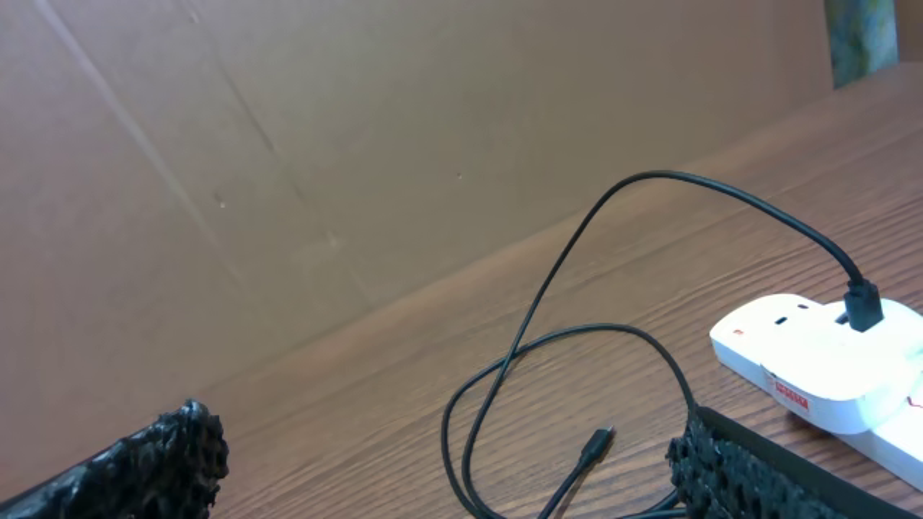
Question: Which way, and how far, should the hand shift sideways to be centered on the power strip at <841, 374> (cm)? Roughly is fine.
Answer: Right: 18 centimetres

Question: Forward gap along the gripper's axis between gripper tips and the power strip at <841, 374> (cm)? Roughly is fine.
Answer: 11 centimetres

